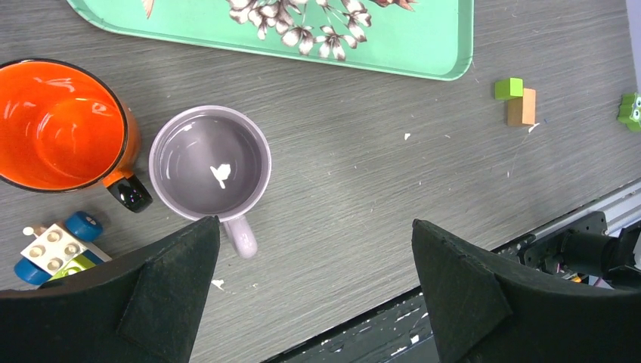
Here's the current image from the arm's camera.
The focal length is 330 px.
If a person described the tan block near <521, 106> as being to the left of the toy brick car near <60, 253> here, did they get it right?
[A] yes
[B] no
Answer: [B]
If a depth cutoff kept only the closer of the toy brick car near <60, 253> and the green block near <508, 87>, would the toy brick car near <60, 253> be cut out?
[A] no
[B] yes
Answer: [A]
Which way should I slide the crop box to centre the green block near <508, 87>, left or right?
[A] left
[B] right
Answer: [B]
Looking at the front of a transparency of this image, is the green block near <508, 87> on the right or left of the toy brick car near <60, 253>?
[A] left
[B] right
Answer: [B]
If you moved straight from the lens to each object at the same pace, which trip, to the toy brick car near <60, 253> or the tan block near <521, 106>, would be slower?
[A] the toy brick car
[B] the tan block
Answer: [B]
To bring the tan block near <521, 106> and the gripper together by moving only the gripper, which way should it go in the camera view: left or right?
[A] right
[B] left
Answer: [A]
